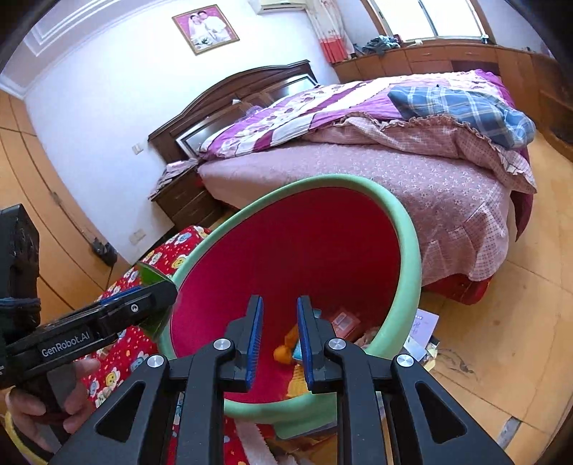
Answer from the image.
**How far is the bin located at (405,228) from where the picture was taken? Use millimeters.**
Somewhere near 131 millimeters.

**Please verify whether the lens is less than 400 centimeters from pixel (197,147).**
yep

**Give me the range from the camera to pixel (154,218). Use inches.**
I'd say 71.9 inches.

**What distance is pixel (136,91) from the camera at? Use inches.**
Pixel (136,91) sits about 52.3 inches away.

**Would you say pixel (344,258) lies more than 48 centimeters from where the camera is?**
nope

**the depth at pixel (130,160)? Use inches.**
Maybe 60.6 inches.

